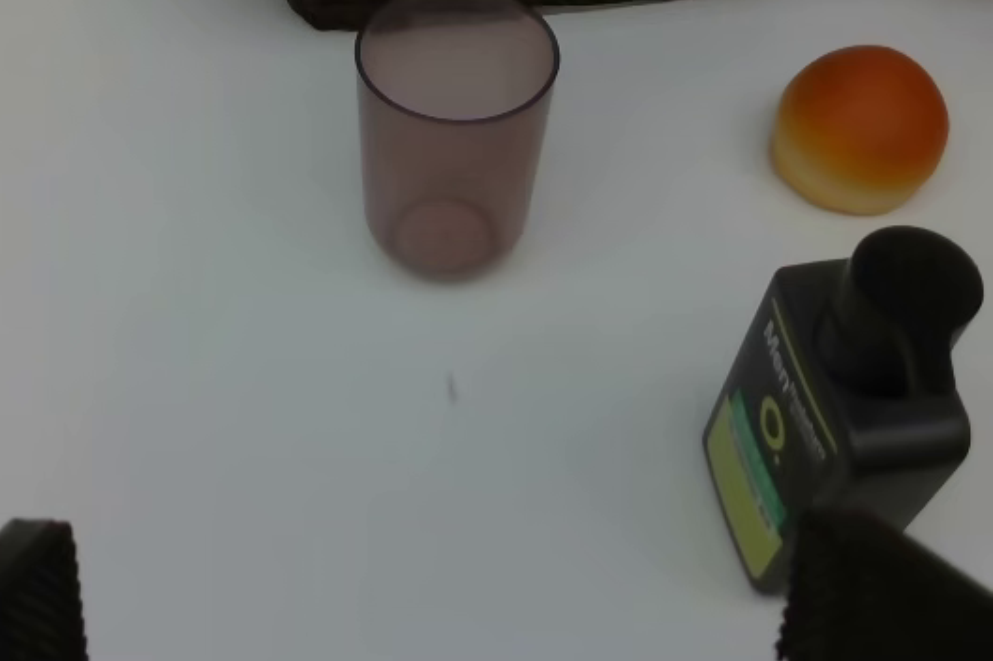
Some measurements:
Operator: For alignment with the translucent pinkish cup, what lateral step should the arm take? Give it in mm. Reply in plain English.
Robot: 15 mm to the right to line up with the translucent pinkish cup.
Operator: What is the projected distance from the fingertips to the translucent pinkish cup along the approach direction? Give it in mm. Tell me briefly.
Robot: Something like 240 mm.
